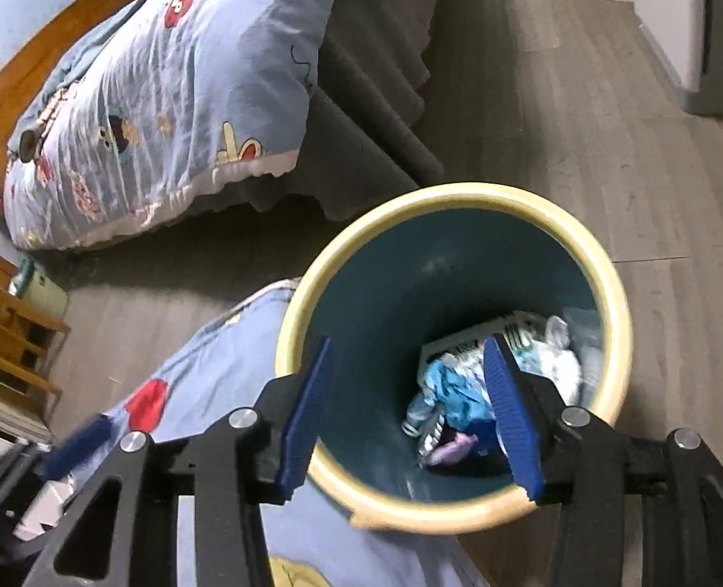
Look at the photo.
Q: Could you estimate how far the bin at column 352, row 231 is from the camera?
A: about 33 cm
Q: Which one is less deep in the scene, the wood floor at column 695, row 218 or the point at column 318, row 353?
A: the point at column 318, row 353
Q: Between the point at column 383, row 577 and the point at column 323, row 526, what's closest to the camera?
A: the point at column 383, row 577
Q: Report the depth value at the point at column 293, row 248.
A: about 76 cm
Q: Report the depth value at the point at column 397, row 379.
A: about 43 cm
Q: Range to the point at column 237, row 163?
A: about 33 cm
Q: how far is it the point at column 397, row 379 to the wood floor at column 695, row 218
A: about 49 cm
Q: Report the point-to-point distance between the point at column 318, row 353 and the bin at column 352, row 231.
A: about 23 cm
